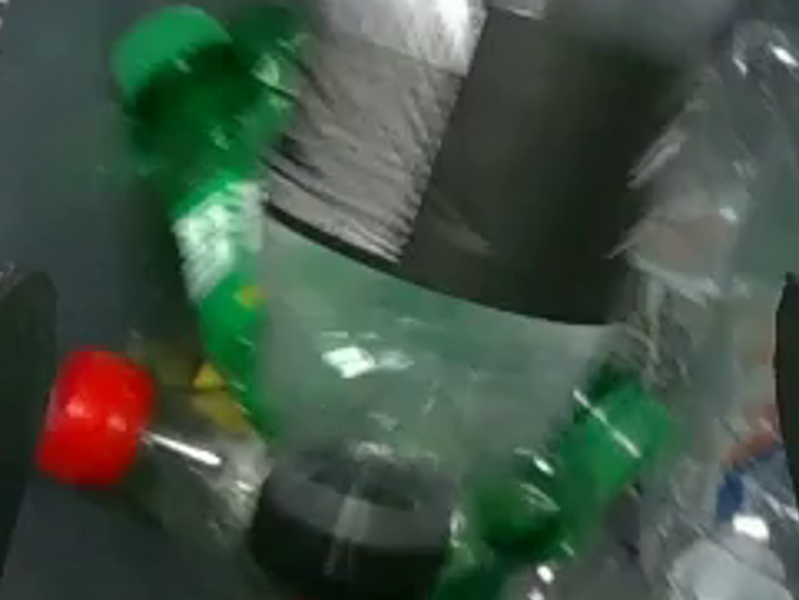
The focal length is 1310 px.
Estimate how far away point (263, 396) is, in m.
0.287
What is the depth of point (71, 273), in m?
0.292
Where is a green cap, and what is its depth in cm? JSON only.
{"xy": [167, 44], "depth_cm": 31.3}
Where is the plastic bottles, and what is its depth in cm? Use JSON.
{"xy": [419, 336], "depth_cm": 27.3}
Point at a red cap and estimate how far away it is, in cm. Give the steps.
Pixel: (94, 409)
Endpoints: (74, 486), (118, 354)
Span in pixels = √((118 − 74)² + (486 − 354)²) = 139 px
True span ≈ 2.9 cm
Distance from the camera = focal length × true span ÷ span in pixels = 1310 × 2.9 ÷ 139 = 27.3 cm
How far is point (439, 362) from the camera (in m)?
0.272
